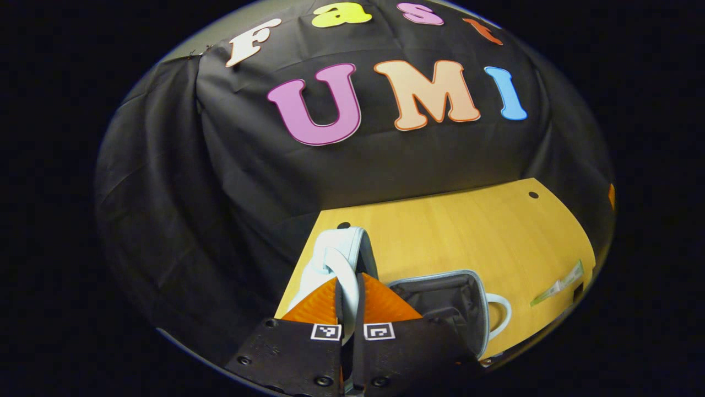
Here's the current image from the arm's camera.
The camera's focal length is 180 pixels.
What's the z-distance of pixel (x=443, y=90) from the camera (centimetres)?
39.6 cm
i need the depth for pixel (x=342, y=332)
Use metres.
0.062 m
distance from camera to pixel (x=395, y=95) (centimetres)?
43.5 cm
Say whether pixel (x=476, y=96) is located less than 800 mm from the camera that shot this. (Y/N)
Y
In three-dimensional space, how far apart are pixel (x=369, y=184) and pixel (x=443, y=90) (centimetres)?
48.6 cm
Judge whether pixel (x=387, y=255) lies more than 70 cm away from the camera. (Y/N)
N
